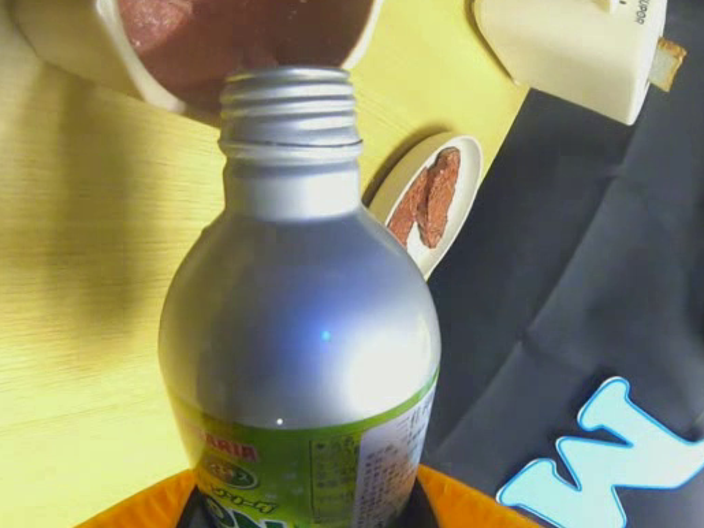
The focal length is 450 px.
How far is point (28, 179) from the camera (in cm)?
18.0
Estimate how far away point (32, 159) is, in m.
0.175
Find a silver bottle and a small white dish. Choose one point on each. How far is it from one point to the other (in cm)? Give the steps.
Silver bottle: at (301, 319), depth ≈ 7.6 cm
Small white dish: at (465, 144), depth ≈ 43.6 cm
Offset in the image plane ≈ 25.4 cm
Depth offset = 43.6 − 7.6 = 36.0 cm
Total distance = √(offset in the image plane² + depth offset²) = √(25.4² + 36.0²) = 44.1 cm
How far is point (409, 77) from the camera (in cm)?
33.3
